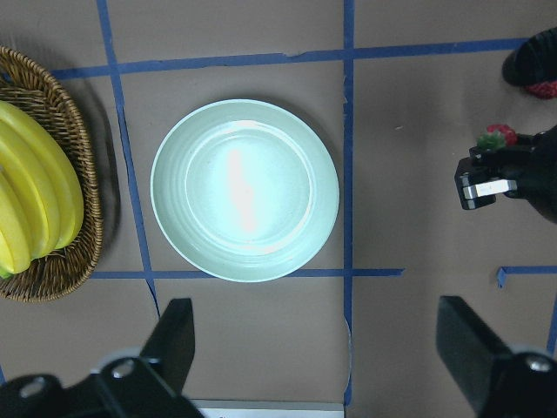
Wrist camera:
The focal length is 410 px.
Straight-line range from the fingertips to the plate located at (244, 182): 28.9 centimeters.
